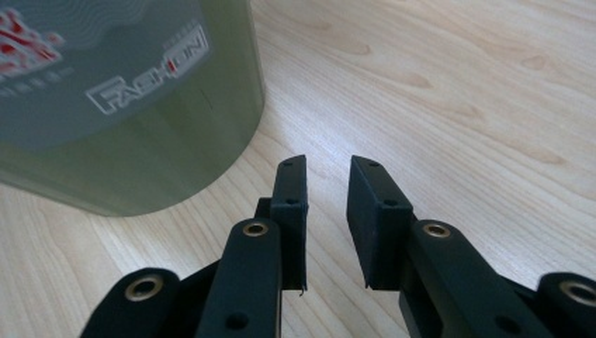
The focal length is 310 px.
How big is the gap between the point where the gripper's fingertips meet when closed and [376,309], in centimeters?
7.2

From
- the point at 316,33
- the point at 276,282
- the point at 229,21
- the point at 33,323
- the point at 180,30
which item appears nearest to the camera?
the point at 276,282

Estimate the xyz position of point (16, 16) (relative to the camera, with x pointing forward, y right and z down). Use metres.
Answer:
(0.076, -0.070, -0.038)

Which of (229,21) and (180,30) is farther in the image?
(229,21)

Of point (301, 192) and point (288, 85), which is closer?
point (301, 192)

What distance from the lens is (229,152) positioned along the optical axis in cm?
18.2

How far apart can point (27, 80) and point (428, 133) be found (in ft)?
0.60

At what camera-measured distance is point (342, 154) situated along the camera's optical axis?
18.4 centimetres

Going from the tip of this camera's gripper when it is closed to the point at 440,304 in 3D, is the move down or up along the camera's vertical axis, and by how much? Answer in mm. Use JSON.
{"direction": "down", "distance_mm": 18}

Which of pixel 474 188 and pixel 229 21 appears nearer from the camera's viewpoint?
pixel 229 21

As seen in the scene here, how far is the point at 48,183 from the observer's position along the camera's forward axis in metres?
0.13

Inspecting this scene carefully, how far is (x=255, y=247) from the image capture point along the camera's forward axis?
0.209 ft

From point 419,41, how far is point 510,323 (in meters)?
0.21

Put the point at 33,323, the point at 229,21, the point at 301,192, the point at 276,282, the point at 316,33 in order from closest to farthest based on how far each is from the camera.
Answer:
the point at 276,282 → the point at 301,192 → the point at 229,21 → the point at 33,323 → the point at 316,33

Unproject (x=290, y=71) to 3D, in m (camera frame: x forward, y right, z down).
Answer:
(0.222, -0.005, -0.071)

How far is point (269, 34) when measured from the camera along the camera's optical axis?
0.24 m

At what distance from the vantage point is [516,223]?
152 millimetres

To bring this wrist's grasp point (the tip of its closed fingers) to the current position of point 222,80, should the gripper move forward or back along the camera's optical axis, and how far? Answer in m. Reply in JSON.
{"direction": "forward", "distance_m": 0.034}

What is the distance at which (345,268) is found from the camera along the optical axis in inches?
6.02

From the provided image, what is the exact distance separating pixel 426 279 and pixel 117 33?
10.8 cm

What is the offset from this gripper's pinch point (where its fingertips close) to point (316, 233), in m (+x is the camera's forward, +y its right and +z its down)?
(0.051, 0.002, 0.028)

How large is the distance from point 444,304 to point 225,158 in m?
0.15

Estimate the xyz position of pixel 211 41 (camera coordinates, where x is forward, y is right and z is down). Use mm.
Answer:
(128, -36, -53)

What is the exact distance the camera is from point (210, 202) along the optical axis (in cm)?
18.0

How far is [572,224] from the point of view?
149mm

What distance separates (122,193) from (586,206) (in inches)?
9.17

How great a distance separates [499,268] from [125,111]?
0.580 ft
